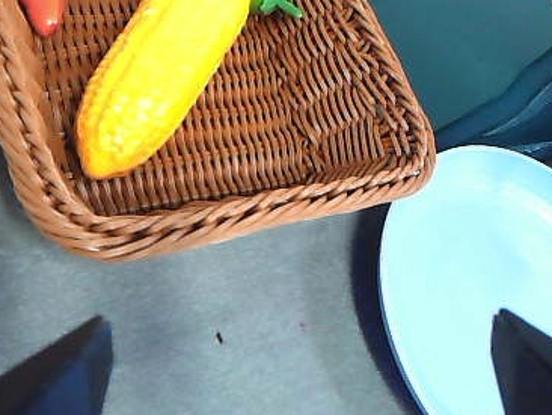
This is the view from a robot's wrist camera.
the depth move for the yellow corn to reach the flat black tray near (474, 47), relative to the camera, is farther
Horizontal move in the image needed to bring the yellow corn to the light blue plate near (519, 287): right.
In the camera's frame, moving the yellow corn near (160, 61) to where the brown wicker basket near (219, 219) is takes 1.2 in right, 2.6 in down and 1.3 in back.
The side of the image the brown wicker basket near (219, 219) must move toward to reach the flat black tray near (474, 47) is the right.
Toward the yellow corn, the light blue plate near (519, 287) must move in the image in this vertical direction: up.
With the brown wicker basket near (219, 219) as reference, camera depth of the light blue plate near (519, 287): farther.
